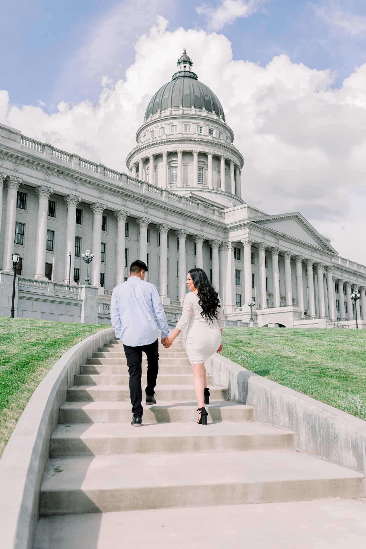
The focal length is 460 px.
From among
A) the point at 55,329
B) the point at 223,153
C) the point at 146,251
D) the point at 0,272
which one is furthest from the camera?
the point at 223,153

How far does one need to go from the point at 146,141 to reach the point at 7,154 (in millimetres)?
42581

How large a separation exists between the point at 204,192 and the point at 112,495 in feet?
232

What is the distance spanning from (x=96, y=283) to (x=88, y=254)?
1102cm

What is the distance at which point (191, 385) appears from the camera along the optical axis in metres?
8.72

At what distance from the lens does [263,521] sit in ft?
12.9

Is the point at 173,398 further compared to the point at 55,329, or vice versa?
the point at 55,329

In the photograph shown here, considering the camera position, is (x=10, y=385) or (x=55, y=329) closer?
(x=10, y=385)

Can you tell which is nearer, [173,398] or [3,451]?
[3,451]

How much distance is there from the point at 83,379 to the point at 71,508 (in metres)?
4.38

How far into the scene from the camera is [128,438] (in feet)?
17.5

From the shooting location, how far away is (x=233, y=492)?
4.34 meters

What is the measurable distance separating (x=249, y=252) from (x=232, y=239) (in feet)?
9.94

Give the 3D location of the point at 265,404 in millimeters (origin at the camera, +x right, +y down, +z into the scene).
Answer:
(1196, 1897, 6688)

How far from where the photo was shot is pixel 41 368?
763 cm

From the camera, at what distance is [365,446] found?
4.69m

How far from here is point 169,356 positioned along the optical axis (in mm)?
11680

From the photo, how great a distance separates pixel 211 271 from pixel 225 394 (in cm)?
5212

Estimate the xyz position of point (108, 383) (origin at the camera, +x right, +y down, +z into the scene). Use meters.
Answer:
(-1.36, 1.99, 8.40)

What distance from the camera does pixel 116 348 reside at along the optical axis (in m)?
12.9

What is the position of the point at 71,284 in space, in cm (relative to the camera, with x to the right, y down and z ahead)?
(-914, 83, 3744)

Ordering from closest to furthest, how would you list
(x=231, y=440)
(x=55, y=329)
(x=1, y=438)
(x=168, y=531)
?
1. (x=168, y=531)
2. (x=1, y=438)
3. (x=231, y=440)
4. (x=55, y=329)

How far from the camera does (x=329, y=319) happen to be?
73.2m
